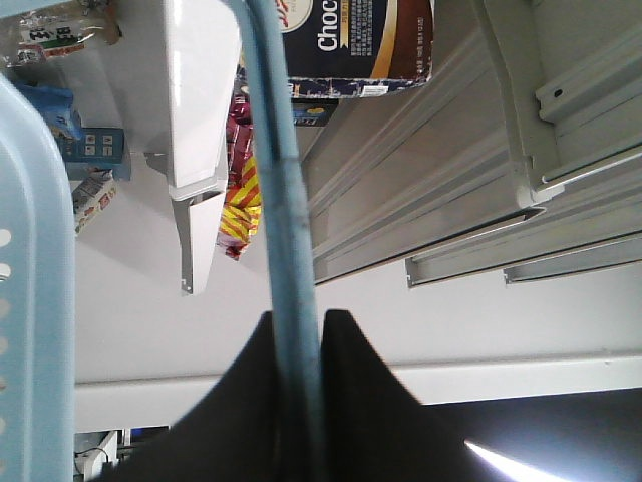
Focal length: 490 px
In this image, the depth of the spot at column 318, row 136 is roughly 114.7 cm.
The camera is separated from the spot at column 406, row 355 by 138.8 cm.
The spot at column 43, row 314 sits 23.3 cm from the camera.
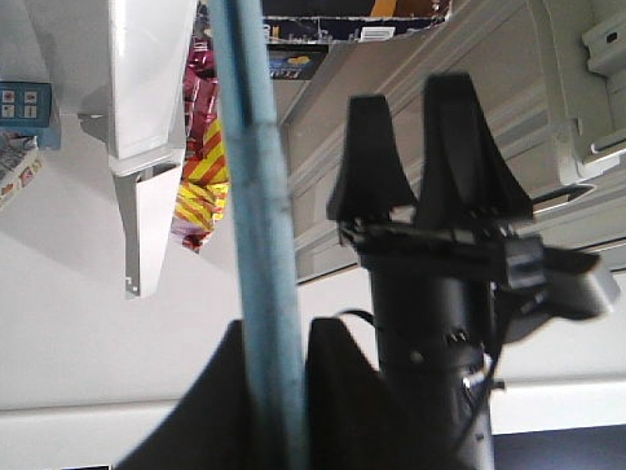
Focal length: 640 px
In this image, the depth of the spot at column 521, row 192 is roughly 32.2 cm.
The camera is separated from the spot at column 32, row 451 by 124.2 cm.
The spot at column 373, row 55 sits 83.1 cm from the camera.
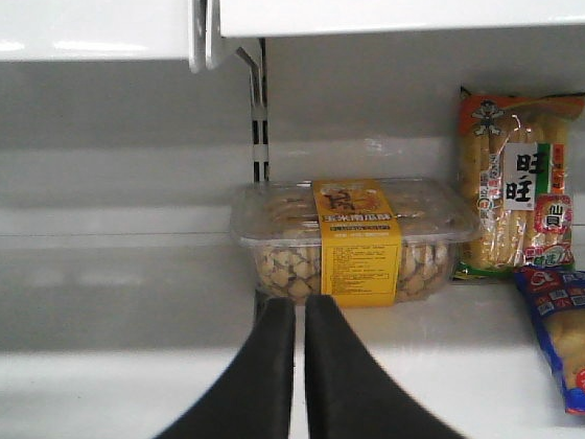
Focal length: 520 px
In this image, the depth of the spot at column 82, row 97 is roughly 58.4 cm.
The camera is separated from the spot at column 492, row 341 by 46.5 cm.
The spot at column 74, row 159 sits 61.2 cm from the camera.
